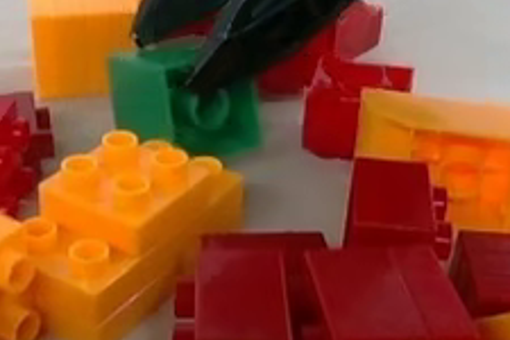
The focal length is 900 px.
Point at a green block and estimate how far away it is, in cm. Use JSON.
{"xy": [218, 125], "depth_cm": 27.2}
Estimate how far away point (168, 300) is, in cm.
22.2
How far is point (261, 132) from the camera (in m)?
0.29
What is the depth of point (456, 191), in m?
0.24
